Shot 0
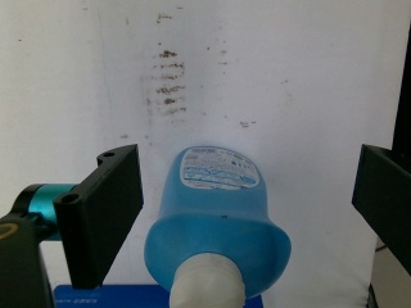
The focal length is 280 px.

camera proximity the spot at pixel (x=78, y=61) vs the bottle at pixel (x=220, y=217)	the bottle at pixel (x=220, y=217)
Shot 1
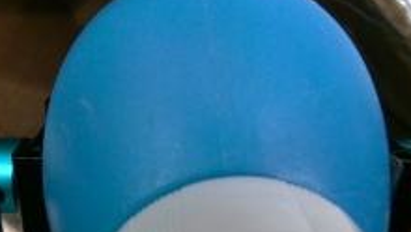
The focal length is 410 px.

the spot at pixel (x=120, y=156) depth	6.8 cm
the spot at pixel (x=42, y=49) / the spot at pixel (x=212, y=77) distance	12.3 cm
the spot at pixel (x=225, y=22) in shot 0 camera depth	26.6 cm
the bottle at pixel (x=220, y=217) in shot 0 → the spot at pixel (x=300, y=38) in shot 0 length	20.7 cm
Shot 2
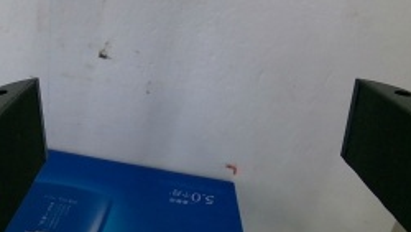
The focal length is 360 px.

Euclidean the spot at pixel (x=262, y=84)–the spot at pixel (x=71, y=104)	14.6 cm
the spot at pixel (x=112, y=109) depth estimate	27.1 cm
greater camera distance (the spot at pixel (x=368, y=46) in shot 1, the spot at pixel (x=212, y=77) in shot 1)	the spot at pixel (x=368, y=46) in shot 1
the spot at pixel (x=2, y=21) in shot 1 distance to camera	15.3 cm
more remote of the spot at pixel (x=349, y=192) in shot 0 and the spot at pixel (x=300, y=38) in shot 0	the spot at pixel (x=349, y=192) in shot 0
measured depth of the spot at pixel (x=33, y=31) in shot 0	27.5 cm
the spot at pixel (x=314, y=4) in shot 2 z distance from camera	24.8 cm
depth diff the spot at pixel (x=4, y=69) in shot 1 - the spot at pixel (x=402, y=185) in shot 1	4.4 cm
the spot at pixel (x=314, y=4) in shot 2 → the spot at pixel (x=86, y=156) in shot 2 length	20.6 cm
